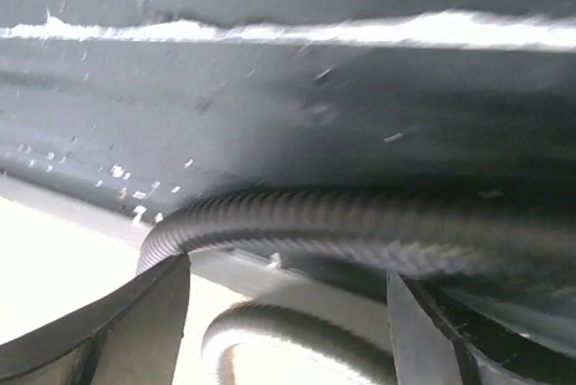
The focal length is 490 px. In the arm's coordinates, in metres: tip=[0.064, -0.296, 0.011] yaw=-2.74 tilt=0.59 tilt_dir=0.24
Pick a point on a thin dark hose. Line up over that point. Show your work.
Thin dark hose: pixel (320, 342)
Where the gripper would land: (300, 253)
Gap right in the image ≈ 0.017 m
Gap up in the image ≈ -0.017 m
Image right, in the arm's axes = (cos(yaw), sin(yaw)) = (cos(-2.74), sin(-2.74)) = (-0.920, -0.391)
Image up, in the arm's axes = (-sin(yaw), cos(yaw)) = (0.391, -0.920)
Move = gap right × image right + gap up × image up = 0.017 × (-0.920, -0.391) + (-0.017) × (0.391, -0.920) = (-0.022, 0.009) m
Goal = tip + move = (0.064, -0.296) + (-0.022, 0.009) = (0.042, -0.287) m
Length of the move = √((-0.022)² + 0.009²) = 0.024 m
Already lined up (within 0.02 m)? 0.024 ≥ 0.02, so no
